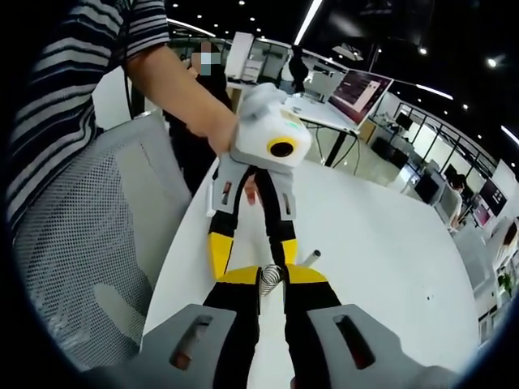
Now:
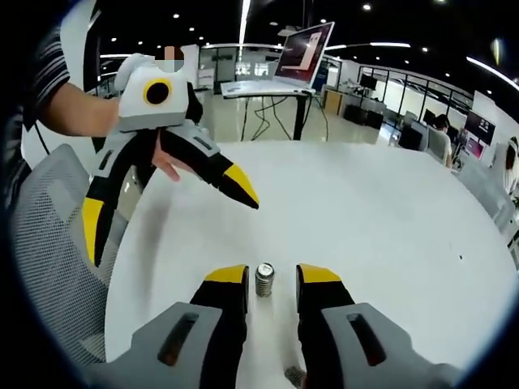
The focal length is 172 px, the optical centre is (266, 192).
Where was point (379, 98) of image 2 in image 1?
[410, 139]
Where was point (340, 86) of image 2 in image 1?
[376, 116]
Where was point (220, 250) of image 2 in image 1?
hidden
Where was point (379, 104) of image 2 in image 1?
[407, 145]
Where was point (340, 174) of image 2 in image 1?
[359, 209]
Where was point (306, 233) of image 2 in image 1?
[329, 246]
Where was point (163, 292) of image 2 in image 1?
hidden
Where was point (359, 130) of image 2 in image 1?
[382, 164]
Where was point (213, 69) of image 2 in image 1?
[261, 62]
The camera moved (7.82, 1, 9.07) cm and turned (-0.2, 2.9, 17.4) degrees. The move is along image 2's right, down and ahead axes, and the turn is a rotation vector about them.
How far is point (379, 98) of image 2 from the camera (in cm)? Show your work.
In image 1: (410, 139)
Lens distortion: too large to triangulate
Estimated depth ≈ 376.5 cm
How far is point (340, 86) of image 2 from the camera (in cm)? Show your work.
In image 1: (376, 116)
Lens distortion: too large to triangulate
Estimated depth ≈ 412.0 cm
